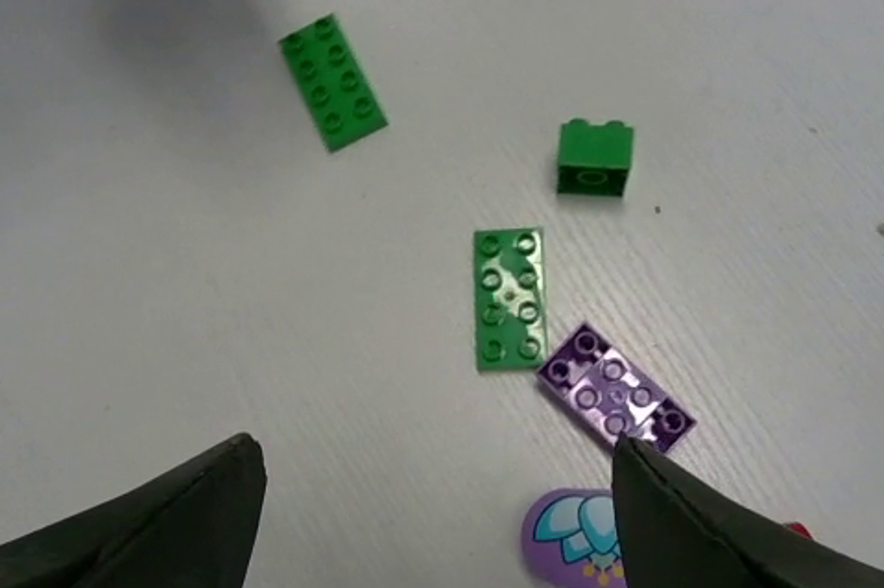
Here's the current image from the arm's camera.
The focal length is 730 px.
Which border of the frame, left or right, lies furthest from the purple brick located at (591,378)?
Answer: left
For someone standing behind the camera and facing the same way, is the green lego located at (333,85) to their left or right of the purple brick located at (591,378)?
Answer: left
